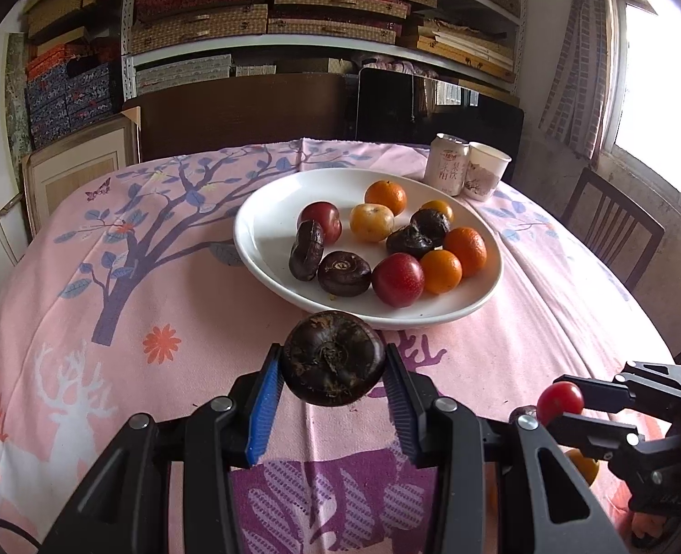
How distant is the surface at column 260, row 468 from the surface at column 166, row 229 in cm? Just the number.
26.5

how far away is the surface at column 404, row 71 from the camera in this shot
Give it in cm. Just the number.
97.8

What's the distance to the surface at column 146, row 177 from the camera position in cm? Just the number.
37.1

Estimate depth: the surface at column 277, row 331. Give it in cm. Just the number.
19.2

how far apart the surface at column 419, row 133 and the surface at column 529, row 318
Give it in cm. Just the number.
106.8

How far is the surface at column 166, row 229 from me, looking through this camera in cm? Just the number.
27.1

